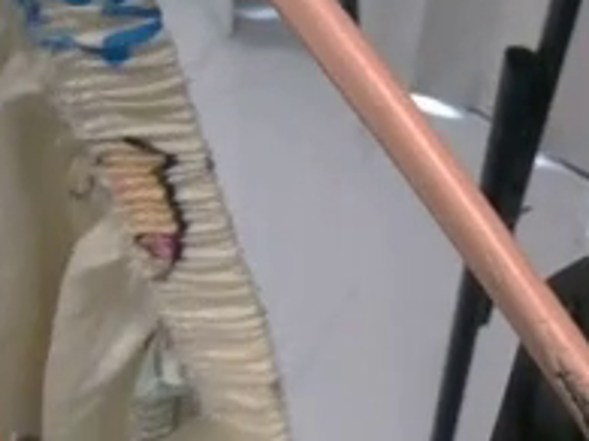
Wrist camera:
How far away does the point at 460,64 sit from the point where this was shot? approximately 1.78 m
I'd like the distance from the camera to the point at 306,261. approximately 1.56 m
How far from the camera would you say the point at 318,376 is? approximately 1.41 m
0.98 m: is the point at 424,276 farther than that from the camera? yes
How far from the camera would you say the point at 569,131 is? approximately 1.68 m
